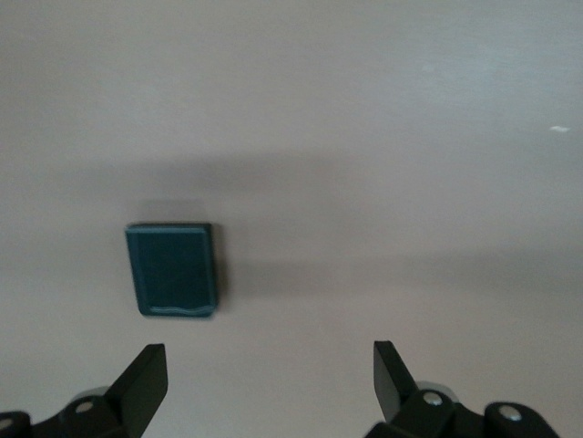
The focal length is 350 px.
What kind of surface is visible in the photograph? The surface is a plain, smooth, light grey one with soft shadows and a faint sheen.
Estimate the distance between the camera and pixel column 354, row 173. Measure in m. 0.263 meters
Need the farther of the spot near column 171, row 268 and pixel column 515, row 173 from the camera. The spot near column 171, row 268
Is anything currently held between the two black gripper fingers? No, the space between the two gripper fingers is empty.
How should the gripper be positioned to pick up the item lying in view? The gripper should be centred over the item with its fingers aligned to two opposite sides before closing gently.
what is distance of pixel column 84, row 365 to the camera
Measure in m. 0.348 meters
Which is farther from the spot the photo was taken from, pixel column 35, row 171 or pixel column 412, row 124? Pixel column 35, row 171
